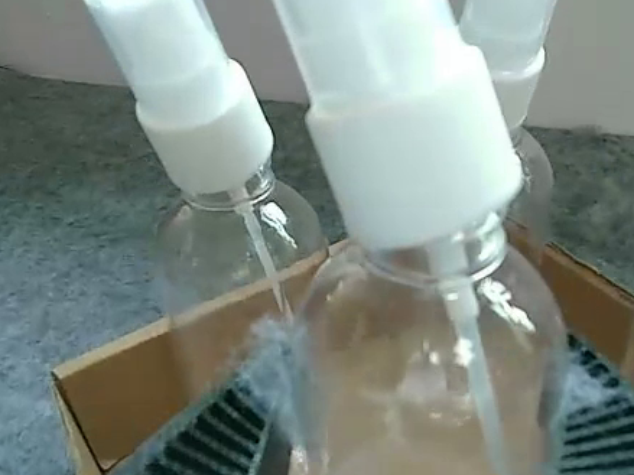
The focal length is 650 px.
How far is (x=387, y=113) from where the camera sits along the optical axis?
0.086 meters

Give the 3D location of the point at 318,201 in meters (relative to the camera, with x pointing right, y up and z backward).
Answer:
(0.001, 0.018, -0.324)

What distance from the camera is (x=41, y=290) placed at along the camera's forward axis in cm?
28.2

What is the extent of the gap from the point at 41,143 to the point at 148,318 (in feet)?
0.583

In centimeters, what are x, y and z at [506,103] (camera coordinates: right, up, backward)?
(4.4, 3.1, -15.0)

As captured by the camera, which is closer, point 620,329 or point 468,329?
point 468,329

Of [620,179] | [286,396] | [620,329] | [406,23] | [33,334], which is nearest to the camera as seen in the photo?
[406,23]

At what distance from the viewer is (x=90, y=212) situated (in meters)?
0.328

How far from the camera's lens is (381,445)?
10.7cm

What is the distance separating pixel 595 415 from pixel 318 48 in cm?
6.5

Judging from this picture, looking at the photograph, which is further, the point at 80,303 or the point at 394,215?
the point at 80,303

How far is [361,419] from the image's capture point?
0.349 feet

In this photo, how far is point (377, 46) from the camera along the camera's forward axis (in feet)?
0.281

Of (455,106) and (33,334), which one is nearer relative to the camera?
(455,106)

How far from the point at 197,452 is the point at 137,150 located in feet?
0.990

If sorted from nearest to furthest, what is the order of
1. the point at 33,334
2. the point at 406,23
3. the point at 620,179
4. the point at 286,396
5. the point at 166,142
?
the point at 406,23
the point at 286,396
the point at 166,142
the point at 33,334
the point at 620,179

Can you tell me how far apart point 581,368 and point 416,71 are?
0.054 m

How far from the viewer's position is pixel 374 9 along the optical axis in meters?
0.085

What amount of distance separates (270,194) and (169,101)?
32 millimetres

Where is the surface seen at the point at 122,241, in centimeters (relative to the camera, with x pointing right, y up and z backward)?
(-9.1, -0.2, -30.7)

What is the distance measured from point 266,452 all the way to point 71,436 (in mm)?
99

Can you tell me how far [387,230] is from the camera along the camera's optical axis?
0.093 metres

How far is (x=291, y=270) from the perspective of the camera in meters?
0.153
